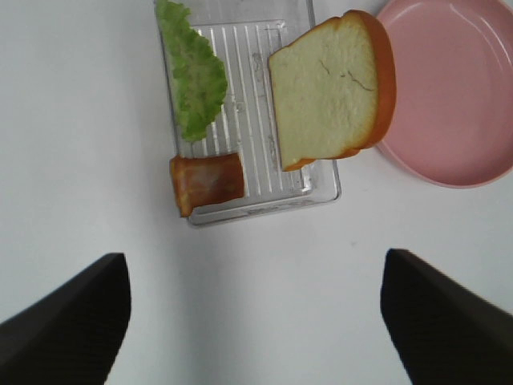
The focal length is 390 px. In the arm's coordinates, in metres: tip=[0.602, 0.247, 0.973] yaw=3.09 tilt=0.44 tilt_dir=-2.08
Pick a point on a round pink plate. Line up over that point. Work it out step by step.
Round pink plate: pixel (450, 135)
Where the gripper would land: (194, 216)
Error right in the picture ≈ 0.263 m
Error up in the picture ≈ 0.085 m
Picture right, in the arm's axes = (cos(yaw), sin(yaw)) = (cos(3.09), sin(3.09)) = (-0.999, 0.052)
Picture up, in the arm's axes = (-sin(yaw), cos(yaw)) = (-0.052, -0.999)
Move = error right × picture right + error up × picture up = 0.263 × (-0.999, 0.052) + 0.085 × (-0.052, -0.999) = (-0.267, -0.071) m
Goal = tip + move = (0.602, 0.247) + (-0.267, -0.071) = (0.335, 0.176) m
Distance to move = √((-0.267)² + (-0.071)²) = 0.276 m
Lined up before moving (within 0.02 m)? 0.276 ≥ 0.02, so no
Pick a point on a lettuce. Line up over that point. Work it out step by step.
Lettuce: pixel (198, 82)
Where the gripper would land: (194, 216)
Error right in the picture ≈ 0.000 m
Error up in the picture ≈ 0.120 m
Picture right, in the arm's axes = (cos(yaw), sin(yaw)) = (cos(3.09), sin(3.09)) = (-0.999, 0.052)
Picture up, in the arm's axes = (-sin(yaw), cos(yaw)) = (-0.052, -0.999)
Move = error right × picture right + error up × picture up = 0.000 × (-0.999, 0.052) + 0.120 × (-0.052, -0.999) = (-0.006, -0.120) m
Goal = tip + move = (0.602, 0.247) + (-0.006, -0.120) = (0.596, 0.127) m
Distance to move = √((-0.006)² + (-0.120)²) = 0.120 m
Lined up before moving (within 0.02 m)? 0.120 ≥ 0.02, so no
